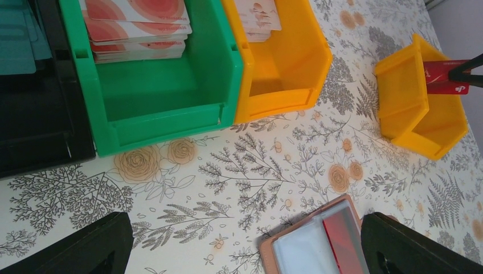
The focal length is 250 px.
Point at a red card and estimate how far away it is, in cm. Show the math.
Location: (439, 85)
Edge pixels: (445, 60), (447, 94)
Size in pixels = √((447 − 445)² + (94 − 60)²) = 34 px
Physical size ≈ 5.3 cm
Depth = focal length × physical size / size in pixels = 250 × 5.3 / 34 = 39.0 cm
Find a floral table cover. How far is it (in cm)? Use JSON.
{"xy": [213, 188], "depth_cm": 25.2}
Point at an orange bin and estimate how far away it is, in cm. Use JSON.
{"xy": [287, 61], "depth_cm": 31.5}
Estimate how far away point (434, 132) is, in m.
0.431
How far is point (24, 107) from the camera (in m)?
0.191
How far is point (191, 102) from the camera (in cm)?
26.2
